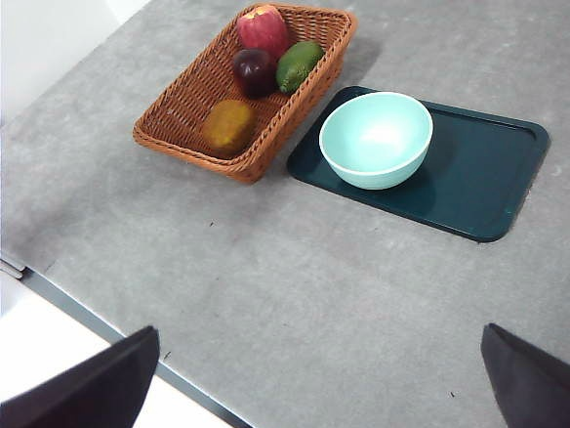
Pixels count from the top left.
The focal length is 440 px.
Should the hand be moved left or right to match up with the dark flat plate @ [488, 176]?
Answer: right
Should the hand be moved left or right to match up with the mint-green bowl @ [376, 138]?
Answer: right
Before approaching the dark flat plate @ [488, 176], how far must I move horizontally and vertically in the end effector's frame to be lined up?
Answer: 17.8 cm right, 4.1 cm down
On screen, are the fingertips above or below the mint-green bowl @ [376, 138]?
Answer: below
